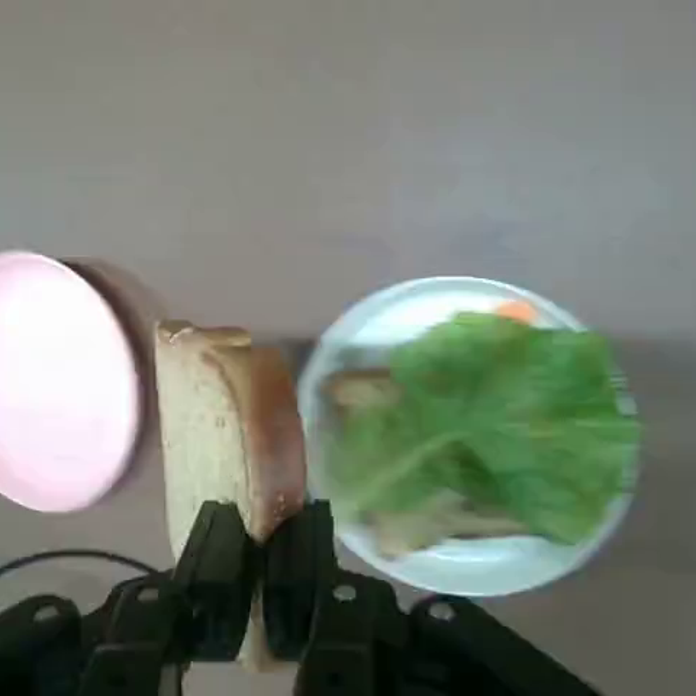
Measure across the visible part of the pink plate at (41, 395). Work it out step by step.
Real size ≈ 19.4 cm
Opposite edges: (39, 255), (39, 509)
Size in the image = 509 - 255 = 254 px
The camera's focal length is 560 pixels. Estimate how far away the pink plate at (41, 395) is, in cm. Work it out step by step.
Depth = focal length × real size / size in the image = 560 × 19.4 / 254 = 42.8 cm
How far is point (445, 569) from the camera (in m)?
0.333
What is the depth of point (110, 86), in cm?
39.4
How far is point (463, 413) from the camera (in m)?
0.287
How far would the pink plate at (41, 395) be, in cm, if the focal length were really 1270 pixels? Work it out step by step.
Depth = focal length × real size / size in the image = 1270 × 19.4 / 254 = 97.0 cm
